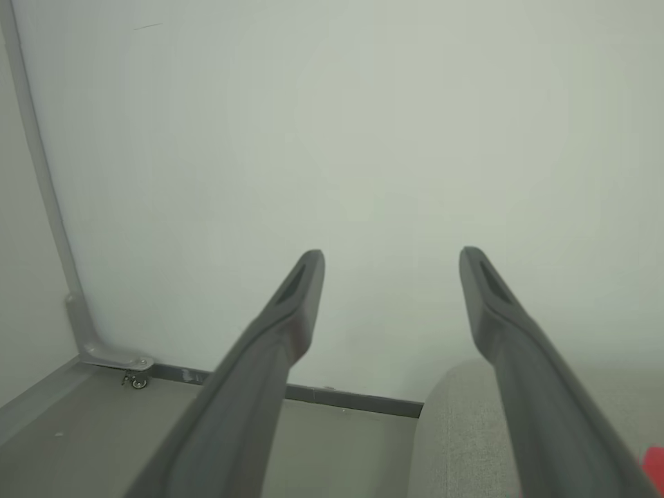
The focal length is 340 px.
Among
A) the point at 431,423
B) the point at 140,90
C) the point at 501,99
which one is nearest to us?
the point at 431,423

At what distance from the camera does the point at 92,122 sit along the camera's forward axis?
808 mm

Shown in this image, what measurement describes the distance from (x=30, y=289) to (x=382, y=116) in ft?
2.979

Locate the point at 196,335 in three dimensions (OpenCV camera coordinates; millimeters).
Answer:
(-353, 228, 929)

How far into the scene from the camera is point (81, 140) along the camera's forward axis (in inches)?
32.74

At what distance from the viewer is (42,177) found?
895 mm

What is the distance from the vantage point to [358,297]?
74.7 centimetres

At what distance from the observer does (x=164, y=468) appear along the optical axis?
0.055 meters

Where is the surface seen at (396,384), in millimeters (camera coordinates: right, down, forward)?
(159, 332, 799)

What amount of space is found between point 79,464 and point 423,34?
42.42 inches

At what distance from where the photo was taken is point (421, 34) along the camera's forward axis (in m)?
0.540

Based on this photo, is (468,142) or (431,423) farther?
(468,142)

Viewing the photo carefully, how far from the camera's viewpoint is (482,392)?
0.418 m

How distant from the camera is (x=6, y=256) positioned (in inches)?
32.39

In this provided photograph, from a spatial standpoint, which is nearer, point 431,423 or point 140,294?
point 431,423

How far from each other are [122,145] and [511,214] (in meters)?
0.815

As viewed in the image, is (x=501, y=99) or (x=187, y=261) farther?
(x=187, y=261)

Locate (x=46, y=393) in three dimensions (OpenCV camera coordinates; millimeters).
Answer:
(-722, 367, 904)

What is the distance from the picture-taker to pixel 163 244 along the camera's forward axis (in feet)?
2.813

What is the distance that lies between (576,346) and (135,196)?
3.334 ft

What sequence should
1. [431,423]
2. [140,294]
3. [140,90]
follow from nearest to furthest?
[431,423]
[140,90]
[140,294]

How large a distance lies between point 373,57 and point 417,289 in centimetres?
43.0

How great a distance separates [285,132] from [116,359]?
0.780 metres
